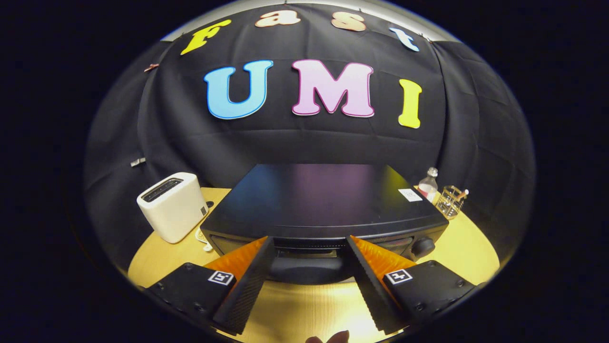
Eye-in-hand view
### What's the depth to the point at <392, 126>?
639 millimeters

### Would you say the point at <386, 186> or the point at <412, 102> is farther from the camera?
The point at <412, 102>

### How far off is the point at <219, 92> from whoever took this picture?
523 millimeters

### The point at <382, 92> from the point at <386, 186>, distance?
606 millimeters

